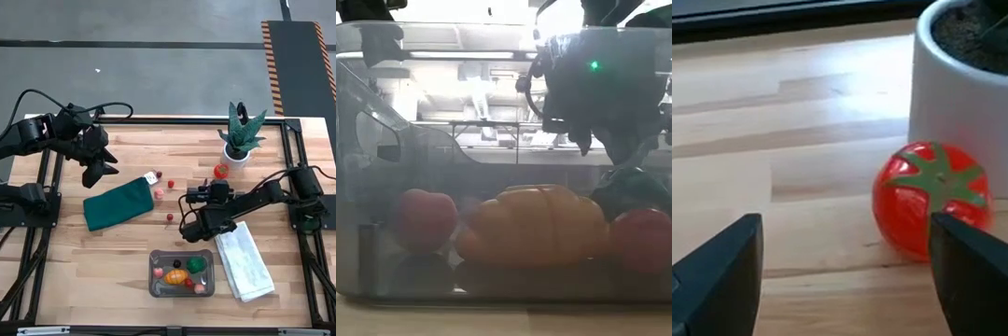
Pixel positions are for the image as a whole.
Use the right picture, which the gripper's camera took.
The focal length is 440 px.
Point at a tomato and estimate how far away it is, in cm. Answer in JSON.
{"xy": [929, 197], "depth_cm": 18.3}
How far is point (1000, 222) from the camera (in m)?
0.225
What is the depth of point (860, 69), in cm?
33.0
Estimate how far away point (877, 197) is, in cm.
19.8
